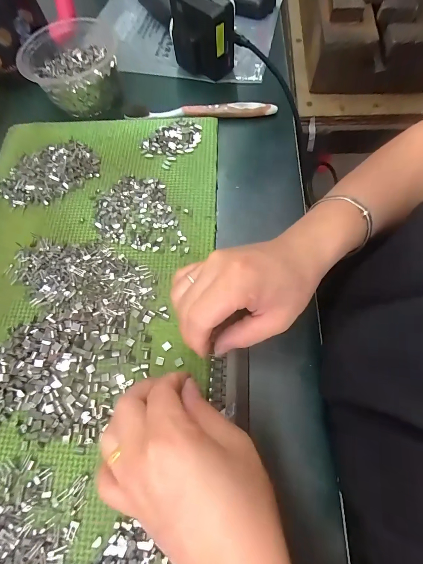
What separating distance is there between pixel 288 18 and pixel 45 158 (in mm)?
430

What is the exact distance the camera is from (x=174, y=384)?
18.4cm

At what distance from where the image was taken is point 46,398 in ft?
0.739

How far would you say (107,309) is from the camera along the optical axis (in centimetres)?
25.0

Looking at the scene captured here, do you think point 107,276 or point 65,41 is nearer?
point 107,276

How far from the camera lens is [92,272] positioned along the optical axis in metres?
0.266

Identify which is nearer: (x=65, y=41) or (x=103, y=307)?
(x=103, y=307)

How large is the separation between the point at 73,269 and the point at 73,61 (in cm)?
28.8

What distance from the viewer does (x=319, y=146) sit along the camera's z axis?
388mm

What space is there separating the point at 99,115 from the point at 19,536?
42.7cm

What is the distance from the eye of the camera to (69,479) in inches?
8.14

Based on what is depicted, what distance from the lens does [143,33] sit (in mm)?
448

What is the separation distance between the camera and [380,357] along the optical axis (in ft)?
0.491

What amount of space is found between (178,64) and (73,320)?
0.363 metres

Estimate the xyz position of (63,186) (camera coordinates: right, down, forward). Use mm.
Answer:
(-162, -104, 308)

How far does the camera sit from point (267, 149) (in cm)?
32.3

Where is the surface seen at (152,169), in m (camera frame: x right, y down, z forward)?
(-0.065, -0.125, 0.314)

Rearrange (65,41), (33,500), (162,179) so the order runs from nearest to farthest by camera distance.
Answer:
(33,500) → (162,179) → (65,41)

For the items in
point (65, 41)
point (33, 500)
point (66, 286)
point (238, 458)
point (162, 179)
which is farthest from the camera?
point (65, 41)

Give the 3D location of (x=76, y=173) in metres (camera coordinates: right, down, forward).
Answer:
(-0.150, -0.120, 0.312)

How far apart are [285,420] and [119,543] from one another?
0.143 m

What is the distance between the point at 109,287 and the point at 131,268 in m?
0.027

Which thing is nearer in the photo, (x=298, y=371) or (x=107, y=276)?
(x=298, y=371)
